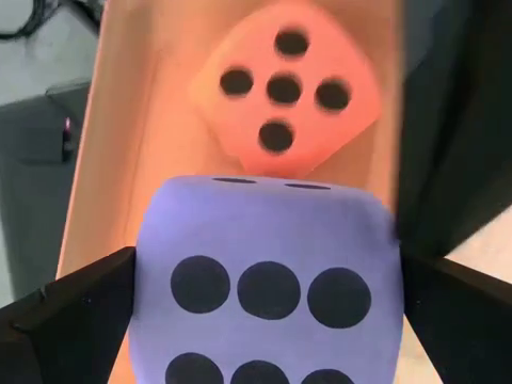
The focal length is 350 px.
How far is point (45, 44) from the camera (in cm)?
111.6
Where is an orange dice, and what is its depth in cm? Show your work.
Position in the image: (286, 92)
Edges: (220, 141), (350, 37)
Size in pixels = √((350 − 220)² + (141 − 37)²) = 166 px
Physical size ≈ 7.7 cm
Distance = focal length × physical size / size in pixels = 350 × 7.7 / 166 = 16.2 cm
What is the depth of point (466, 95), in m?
0.063
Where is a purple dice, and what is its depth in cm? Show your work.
Position in the image: (269, 298)
Edges: (136, 279), (401, 279)
Size in pixels = 401 − 136 = 265 px
Physical size ≈ 6.9 cm
Distance = focal length × physical size / size in pixels = 350 × 6.9 / 265 = 9.1 cm
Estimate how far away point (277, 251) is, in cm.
8.5
